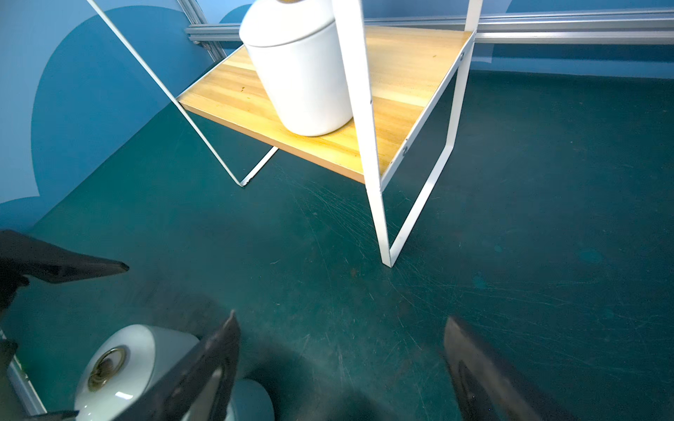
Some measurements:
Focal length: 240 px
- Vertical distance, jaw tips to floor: 7 in
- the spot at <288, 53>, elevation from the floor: 9 in
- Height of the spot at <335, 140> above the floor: 6 in
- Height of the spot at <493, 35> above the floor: 3 in
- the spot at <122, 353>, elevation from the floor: 4 in
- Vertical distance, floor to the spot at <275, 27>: 9 in
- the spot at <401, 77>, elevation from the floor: 6 in
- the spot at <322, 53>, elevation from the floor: 9 in
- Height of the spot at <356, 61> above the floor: 10 in
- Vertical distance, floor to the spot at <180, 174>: 0 in
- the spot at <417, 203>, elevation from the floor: 0 in
